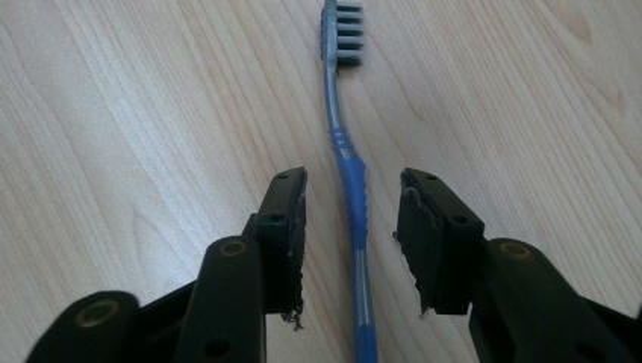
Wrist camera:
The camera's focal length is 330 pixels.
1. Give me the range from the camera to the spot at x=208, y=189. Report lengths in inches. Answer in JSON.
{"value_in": 5.5}
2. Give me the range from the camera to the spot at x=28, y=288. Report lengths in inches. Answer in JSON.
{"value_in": 5.2}
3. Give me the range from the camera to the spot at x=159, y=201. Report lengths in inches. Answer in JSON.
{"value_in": 5.4}
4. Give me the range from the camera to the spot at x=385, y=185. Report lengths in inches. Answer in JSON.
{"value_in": 5.8}
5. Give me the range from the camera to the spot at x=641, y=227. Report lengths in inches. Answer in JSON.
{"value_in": 6.3}
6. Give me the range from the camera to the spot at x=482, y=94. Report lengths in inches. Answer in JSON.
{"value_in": 6.0}
